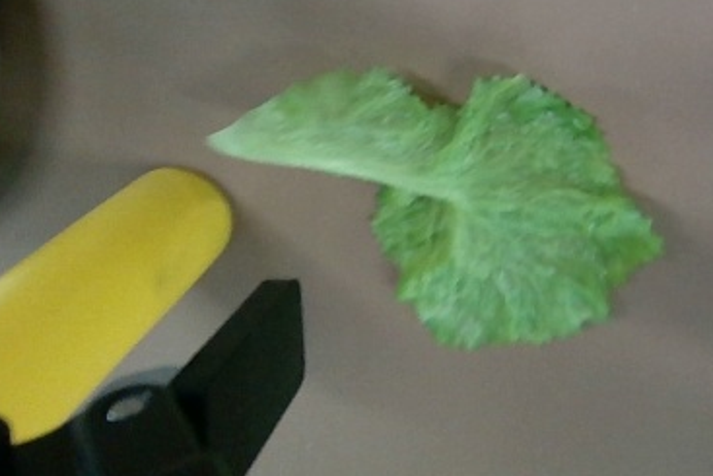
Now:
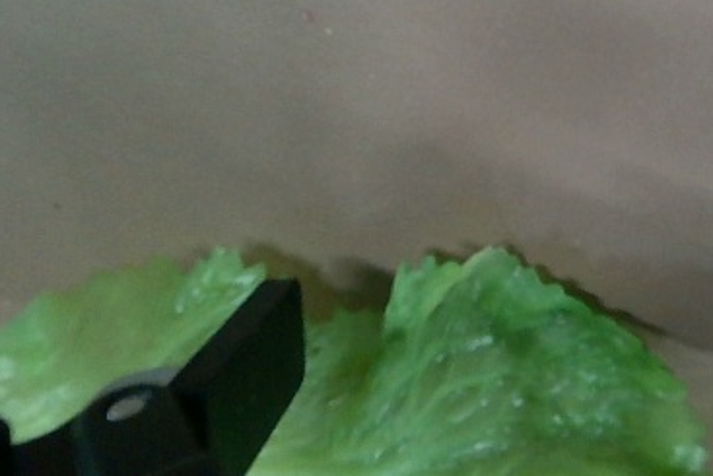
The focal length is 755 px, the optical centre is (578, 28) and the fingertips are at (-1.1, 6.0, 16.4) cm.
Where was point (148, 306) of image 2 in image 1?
[342, 92]
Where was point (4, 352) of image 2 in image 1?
[279, 108]
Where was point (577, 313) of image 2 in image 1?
[558, 109]
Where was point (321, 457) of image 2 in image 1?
[430, 170]
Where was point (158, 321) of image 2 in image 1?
[347, 100]
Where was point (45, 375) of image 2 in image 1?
[299, 121]
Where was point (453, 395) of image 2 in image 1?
[494, 148]
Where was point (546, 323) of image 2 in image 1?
[541, 116]
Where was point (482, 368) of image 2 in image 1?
[508, 136]
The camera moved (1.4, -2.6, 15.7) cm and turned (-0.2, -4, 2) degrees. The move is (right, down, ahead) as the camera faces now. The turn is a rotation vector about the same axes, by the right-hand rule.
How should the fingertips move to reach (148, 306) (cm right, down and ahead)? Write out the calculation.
In image 1: (342, 92)
Lens distortion: small
Without the rotation = (342, 92) rotated by (0.2, 4, -2) degrees = (401, 95)
Disparity in x = 401 - 148 = 253 px
Pixels from centre = 401 - 578 = -177 px
Depth = (focal length * move right - pixels from centre * move ahead) / disparity = (755 * 1.4 - (-177) * 15.7) / 253 = (1057 - (-2778.9)) / 253 = 3835.9 / 253 = 15.2 cm
Right of the camera: about -8.8 cm
Down from the camera: about 5.7 cm
Offset = (right, down, depth) - fingertips = (-8.8, 5.7, 15.2) - (-1.1, 6.0, 16.4) = (-7.7, -0.3, -1.2) cm
Between the fingers? no
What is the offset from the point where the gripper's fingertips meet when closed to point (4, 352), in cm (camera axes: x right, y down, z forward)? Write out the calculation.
In image 1: (279, 108)
Lens distortion: small
Without the rotation = (279, 108) rotated by (0.2, 4, -2) degrees = (341, 113)
Disparity in x = 341 - 4 = 337 px
Pixels from centre = 341 - 578 = -237 px
Depth = (focal length * move right - pixels from centre * move ahead) / disparity = (755 * 1.4 - (-237) * 15.7) / 337 = (1057 - (-3720.9)) / 337 = 4777.9 / 337 = 14.2 cm
Right of the camera = (x - centre x) * depth / focal length = (4 - 578) * 14.2 / 755 = -10.8 cm
Down from the camera = (y - centre y) * depth / focal length = (352 - 28) * 14.2 / 755 = 6.1 cm
Offset = (right, down, depth) - fingertips = (-10.8, 6.1, 14.2) - (-1.1, 6.0, 16.4) = (-9.7, 0.1, -2.2) cm
Between the fingers? no
